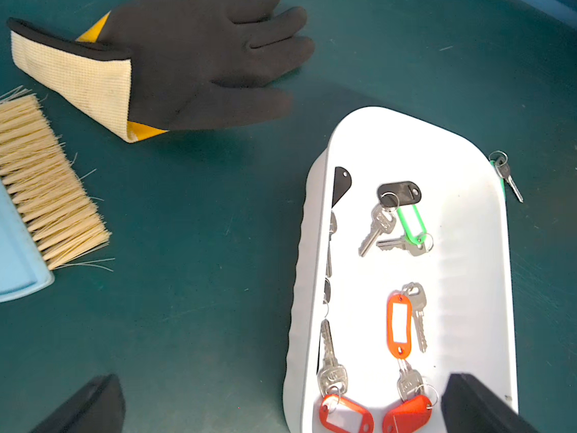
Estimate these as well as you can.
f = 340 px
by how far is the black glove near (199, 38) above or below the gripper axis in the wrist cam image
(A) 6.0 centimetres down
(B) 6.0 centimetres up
(B) 6.0 centimetres up
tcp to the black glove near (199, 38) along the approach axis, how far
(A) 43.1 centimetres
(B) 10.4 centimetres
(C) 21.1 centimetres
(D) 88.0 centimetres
(C) 21.1 centimetres
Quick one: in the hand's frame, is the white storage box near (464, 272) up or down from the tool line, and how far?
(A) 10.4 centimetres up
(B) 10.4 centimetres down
(B) 10.4 centimetres down
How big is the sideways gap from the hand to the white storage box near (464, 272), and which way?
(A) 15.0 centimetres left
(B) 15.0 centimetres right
(B) 15.0 centimetres right
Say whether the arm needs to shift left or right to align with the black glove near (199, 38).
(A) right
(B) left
(B) left
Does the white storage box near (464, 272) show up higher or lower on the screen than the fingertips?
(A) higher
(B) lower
(A) higher
